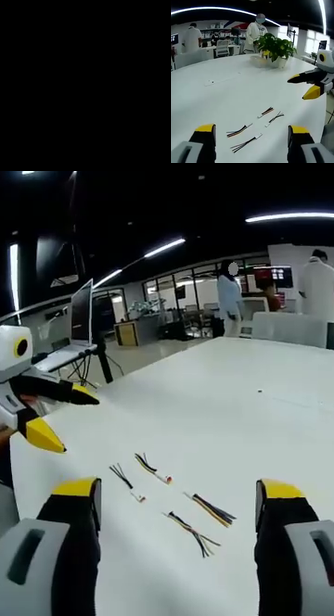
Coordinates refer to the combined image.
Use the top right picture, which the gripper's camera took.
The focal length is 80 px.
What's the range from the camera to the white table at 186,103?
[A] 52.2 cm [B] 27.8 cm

B

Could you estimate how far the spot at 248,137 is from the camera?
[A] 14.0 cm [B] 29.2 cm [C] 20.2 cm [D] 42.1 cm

C

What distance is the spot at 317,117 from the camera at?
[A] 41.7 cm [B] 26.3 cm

B

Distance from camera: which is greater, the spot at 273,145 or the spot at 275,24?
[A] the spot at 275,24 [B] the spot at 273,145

A

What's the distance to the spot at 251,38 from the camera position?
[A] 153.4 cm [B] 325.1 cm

A

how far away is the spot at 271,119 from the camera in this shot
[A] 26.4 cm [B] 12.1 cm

A

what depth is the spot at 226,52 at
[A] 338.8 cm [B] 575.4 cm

A

